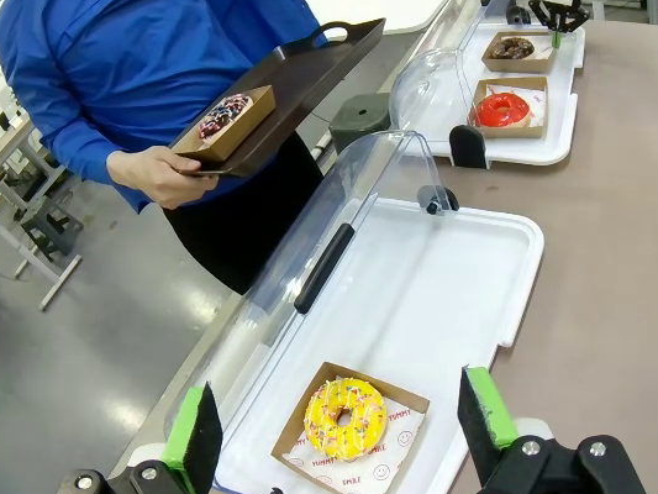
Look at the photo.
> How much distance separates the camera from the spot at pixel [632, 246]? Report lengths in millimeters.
477
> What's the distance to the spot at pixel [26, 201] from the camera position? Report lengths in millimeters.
3956
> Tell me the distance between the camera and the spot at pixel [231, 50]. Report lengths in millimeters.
737
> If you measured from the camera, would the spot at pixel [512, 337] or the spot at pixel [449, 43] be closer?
spot at pixel [512, 337]
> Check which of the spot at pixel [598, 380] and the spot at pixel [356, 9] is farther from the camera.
spot at pixel [356, 9]
